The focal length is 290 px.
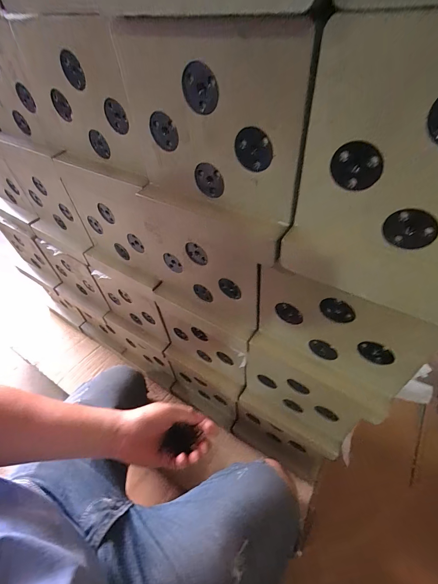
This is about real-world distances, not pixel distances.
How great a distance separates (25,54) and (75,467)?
0.563 metres

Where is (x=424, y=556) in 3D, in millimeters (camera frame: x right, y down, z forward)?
(438, 565, 622)

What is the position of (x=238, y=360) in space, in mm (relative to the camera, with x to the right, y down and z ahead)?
(32, 114, 483)

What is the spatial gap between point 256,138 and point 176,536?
51.9cm

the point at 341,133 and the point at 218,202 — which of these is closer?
the point at 341,133

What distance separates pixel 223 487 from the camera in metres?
0.487

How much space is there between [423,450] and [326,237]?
781 millimetres

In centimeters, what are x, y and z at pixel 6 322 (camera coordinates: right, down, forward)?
(-88.1, 12.6, 120.9)

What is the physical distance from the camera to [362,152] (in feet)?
0.677

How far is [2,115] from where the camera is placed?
457mm

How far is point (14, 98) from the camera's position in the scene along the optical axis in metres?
0.408

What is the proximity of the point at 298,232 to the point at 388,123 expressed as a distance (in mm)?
99

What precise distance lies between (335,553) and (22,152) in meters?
1.018

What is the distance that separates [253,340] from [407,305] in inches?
8.93

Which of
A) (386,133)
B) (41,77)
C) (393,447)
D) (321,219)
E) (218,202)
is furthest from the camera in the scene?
(393,447)

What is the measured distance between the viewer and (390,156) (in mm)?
197

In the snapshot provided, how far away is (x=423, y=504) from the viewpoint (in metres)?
0.675

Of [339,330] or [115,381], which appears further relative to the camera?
[115,381]

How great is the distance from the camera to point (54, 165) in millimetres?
428

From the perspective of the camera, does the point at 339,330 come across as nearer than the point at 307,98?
No

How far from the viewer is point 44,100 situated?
0.372m

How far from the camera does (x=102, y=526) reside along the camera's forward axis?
0.403m

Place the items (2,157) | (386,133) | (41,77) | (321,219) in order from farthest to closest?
1. (2,157)
2. (41,77)
3. (321,219)
4. (386,133)
